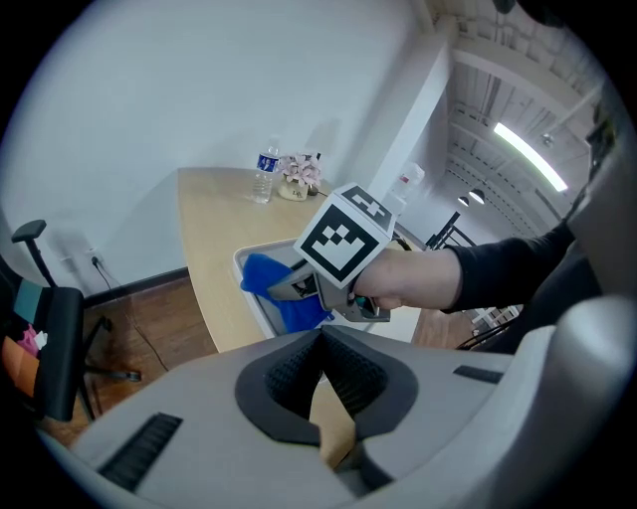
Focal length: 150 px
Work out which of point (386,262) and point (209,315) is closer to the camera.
It looks like point (386,262) is nearer.
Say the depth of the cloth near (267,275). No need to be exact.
Approximately 22 centimeters.
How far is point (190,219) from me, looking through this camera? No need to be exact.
About 30 centimeters from the camera.
